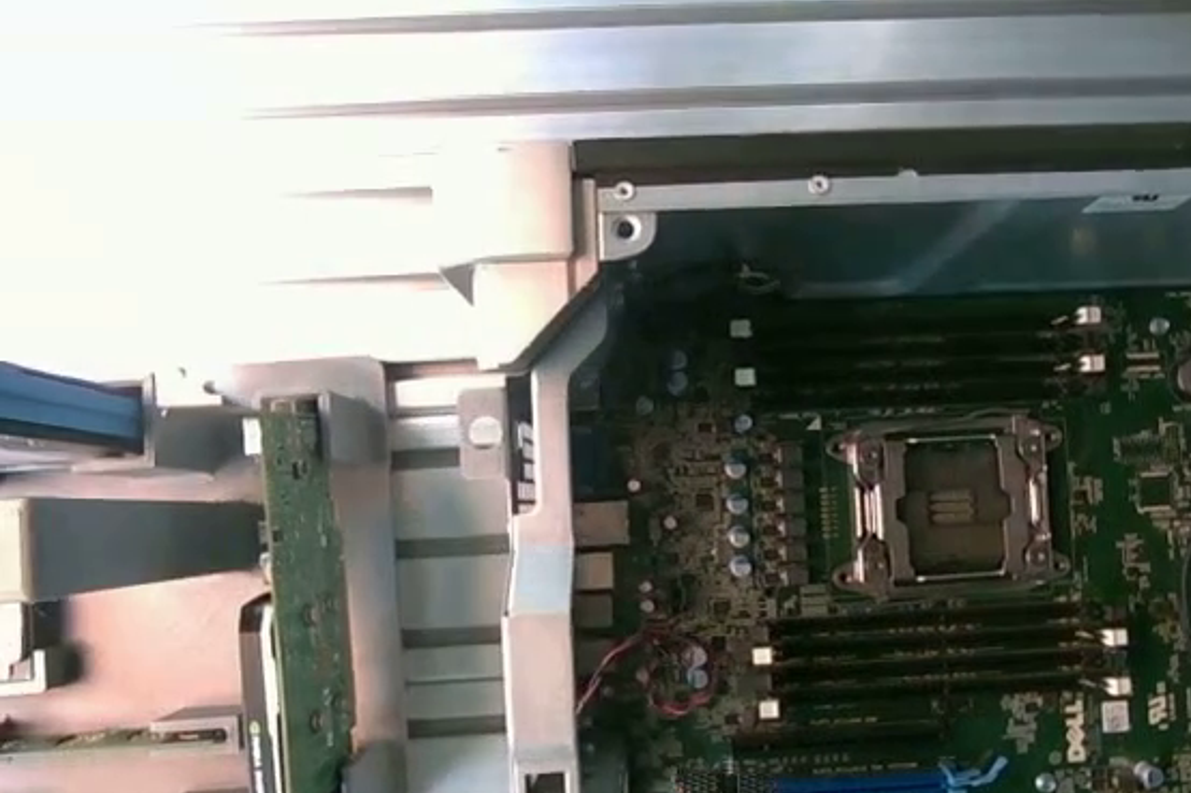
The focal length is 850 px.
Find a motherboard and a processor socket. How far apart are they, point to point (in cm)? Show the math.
Motherboard: at (886, 529), depth ≈ 35.5 cm
Processor socket: at (953, 508), depth ≈ 36.2 cm
Offset in the image plane ≈ 3.1 cm
Depth offset = 36.2 - 35.5 = 0.7 cm
Distance = sqrt(offset in the image plane^2 + depth offset^2) = sqrt(3.1^2 + 0.7^2) = 3.2 cm
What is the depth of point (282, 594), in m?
0.298
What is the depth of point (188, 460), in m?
0.352
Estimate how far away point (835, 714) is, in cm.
36.0
